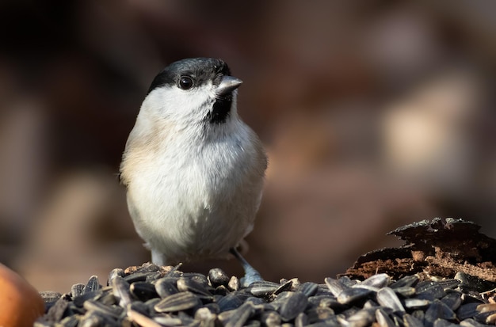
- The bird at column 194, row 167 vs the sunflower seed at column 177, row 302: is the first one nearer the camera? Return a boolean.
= false
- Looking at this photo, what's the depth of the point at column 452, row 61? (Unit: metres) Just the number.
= 0.381
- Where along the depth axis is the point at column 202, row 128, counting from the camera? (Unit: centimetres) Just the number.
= 30.1
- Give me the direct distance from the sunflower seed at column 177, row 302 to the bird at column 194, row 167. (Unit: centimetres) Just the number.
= 6.9
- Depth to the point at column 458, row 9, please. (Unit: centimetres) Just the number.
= 37.6
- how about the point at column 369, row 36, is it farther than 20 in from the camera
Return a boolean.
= false
